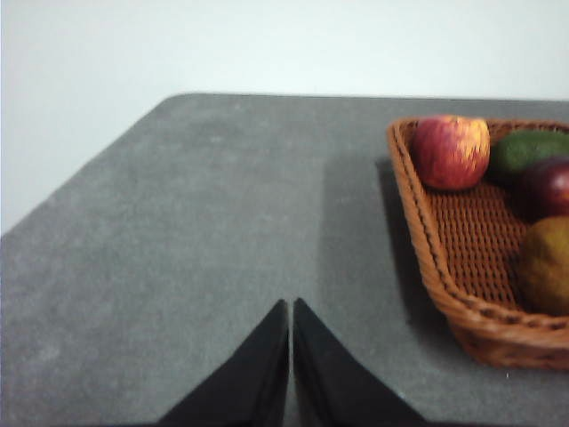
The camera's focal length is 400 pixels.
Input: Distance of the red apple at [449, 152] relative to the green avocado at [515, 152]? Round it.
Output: 3 in.
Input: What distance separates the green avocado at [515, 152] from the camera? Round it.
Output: 15 in.
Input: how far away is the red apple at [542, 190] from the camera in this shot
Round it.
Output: 13 in.
